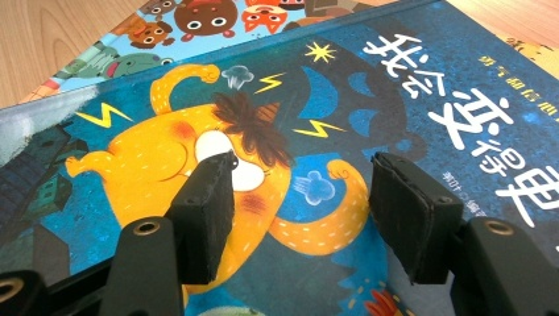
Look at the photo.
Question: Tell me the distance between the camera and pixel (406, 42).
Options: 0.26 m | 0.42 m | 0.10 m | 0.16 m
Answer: 0.16 m

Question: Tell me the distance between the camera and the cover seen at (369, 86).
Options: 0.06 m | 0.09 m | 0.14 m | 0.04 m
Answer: 0.14 m

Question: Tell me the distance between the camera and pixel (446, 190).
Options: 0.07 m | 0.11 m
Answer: 0.07 m

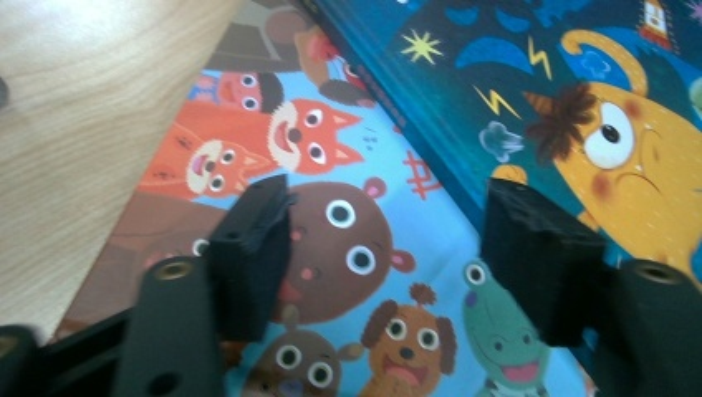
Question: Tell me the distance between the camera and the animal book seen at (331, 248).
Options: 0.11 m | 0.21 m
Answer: 0.11 m

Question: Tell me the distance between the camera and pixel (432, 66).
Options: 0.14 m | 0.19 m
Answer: 0.14 m

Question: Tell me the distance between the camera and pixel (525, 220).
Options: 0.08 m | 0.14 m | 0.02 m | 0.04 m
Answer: 0.08 m

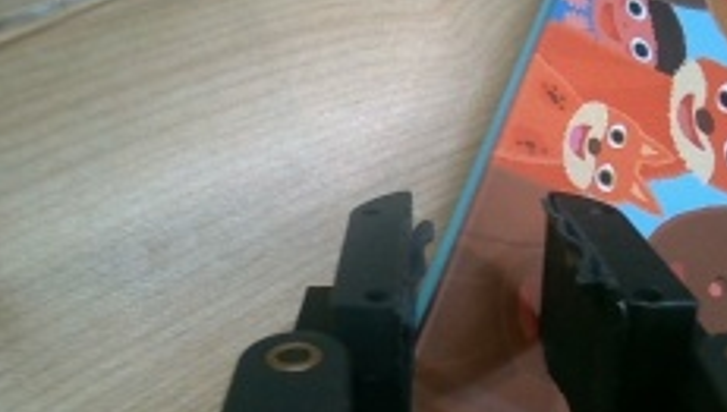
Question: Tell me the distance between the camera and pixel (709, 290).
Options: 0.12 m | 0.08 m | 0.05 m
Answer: 0.12 m

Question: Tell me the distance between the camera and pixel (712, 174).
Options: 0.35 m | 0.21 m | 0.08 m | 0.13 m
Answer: 0.13 m

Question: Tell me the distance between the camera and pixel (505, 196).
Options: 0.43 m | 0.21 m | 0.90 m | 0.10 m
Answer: 0.10 m

